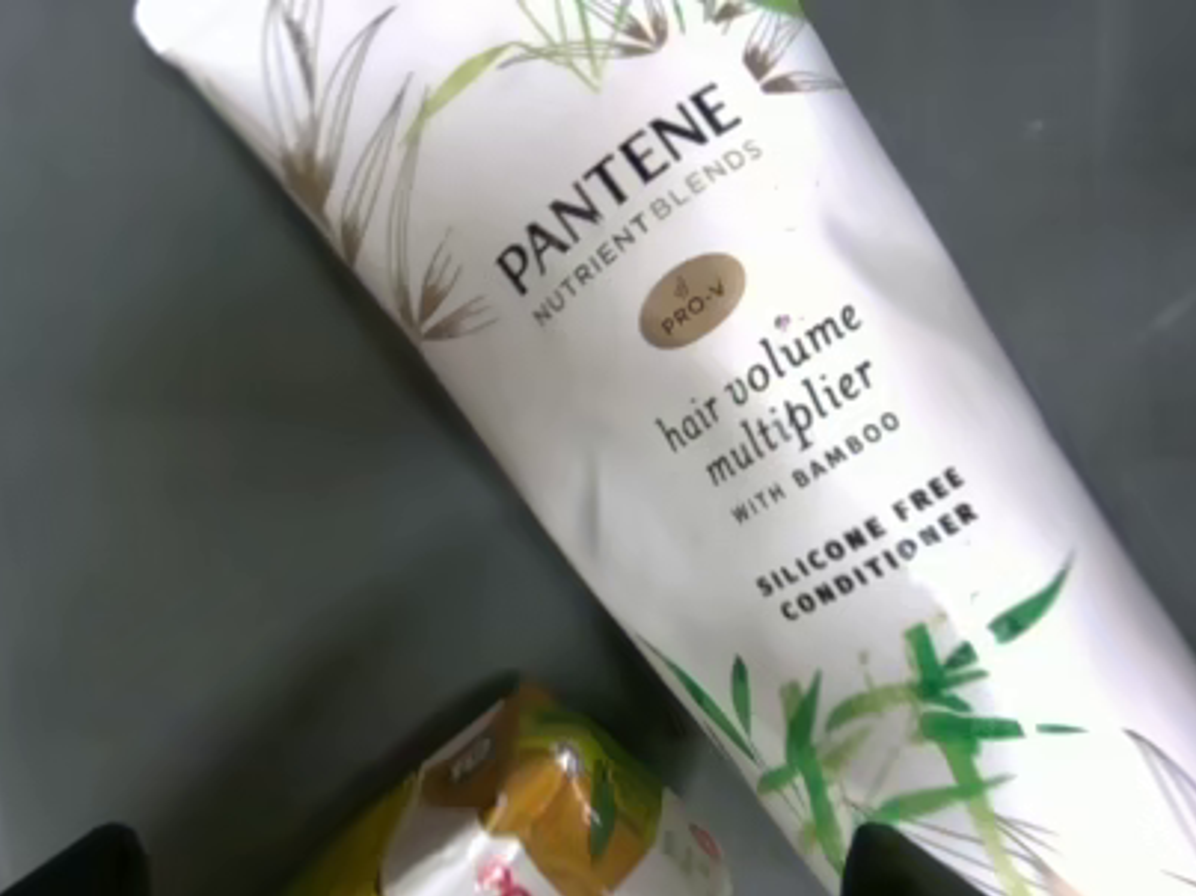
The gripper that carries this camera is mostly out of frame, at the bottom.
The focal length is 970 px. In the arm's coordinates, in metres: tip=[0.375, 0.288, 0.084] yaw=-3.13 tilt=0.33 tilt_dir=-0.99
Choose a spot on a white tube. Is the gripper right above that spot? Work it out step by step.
White tube: pixel (595, 179)
Where the gripper would land: (515, 745)
Gap right in the picture: about 0.009 m
Gap up in the picture: about 0.072 m
Picture right, in the arm's axes = (cos(yaw), sin(yaw)) = (cos(-3.13), sin(-3.13)) = (-1.000, -0.012)
Picture up, in the arm's axes = (-sin(yaw), cos(yaw)) = (0.012, -1.000)
Move = gap right * picture right + gap up * picture up = 0.009 * (-1.000, -0.012) + 0.072 * (0.012, -1.000) = (-0.008, -0.072) m
New position = tip + move = (0.375, 0.288) + (-0.008, -0.072) = (0.367, 0.216) m
Distance to move = sqrt((-0.008)^2 + (-0.072)^2) = 0.072 m
Lined up (within 0.02 m)? 0.072 >= 0.02, so no
